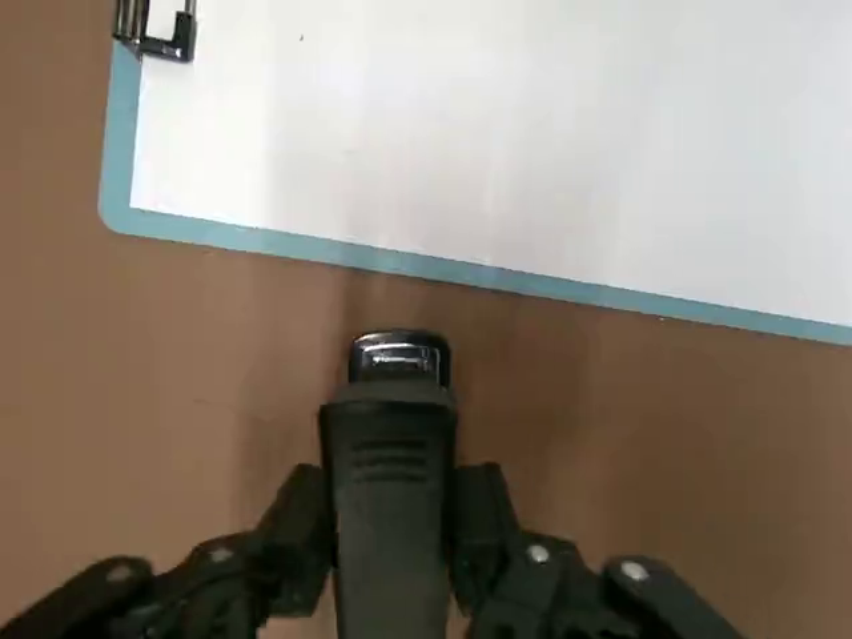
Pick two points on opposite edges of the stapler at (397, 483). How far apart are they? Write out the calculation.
Actual size ≈ 2.8 cm
Edge pixels: (326, 483), (450, 483)
Size in the image = 450 − 326 = 124 px
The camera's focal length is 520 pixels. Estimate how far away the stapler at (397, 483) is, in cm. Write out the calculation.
Depth = focal length × actual size ÷ size in the image = 520 × 2.8 ÷ 124 = 11.7 cm
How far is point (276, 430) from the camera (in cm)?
20.3
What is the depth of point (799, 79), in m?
0.20
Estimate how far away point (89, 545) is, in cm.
20.3
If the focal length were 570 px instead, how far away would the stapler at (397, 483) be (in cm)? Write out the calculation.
Depth = focal length × actual size ÷ size in the image = 570 × 2.8 ÷ 124 = 12.9 cm
